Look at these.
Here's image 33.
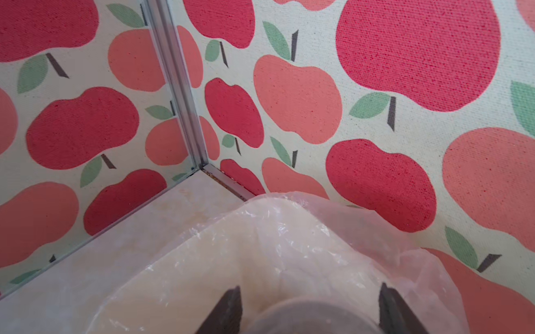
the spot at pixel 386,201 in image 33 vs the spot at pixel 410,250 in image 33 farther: spot at pixel 386,201 in image 33
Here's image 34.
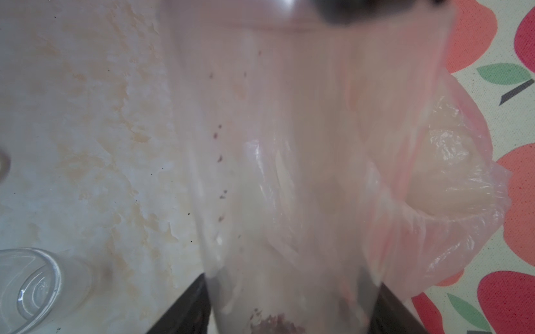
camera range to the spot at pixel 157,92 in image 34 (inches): 14.7
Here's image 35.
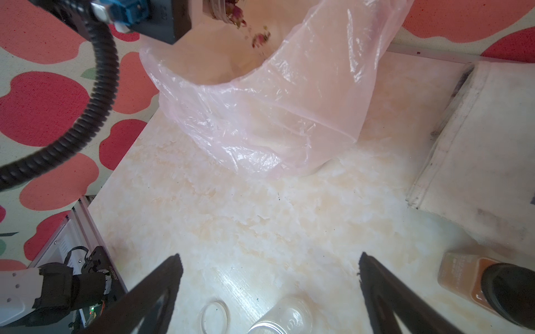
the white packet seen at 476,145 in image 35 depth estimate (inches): 9.0
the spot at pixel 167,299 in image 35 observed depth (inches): 3.3
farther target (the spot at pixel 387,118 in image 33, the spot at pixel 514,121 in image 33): spot at pixel 387,118 in image 33
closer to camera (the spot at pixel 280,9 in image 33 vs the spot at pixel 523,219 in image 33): spot at pixel 523,219 in image 33
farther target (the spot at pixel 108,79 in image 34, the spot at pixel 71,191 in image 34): spot at pixel 108,79 in image 34
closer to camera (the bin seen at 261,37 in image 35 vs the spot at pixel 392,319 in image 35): spot at pixel 392,319 in image 35
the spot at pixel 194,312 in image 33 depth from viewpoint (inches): 10.6
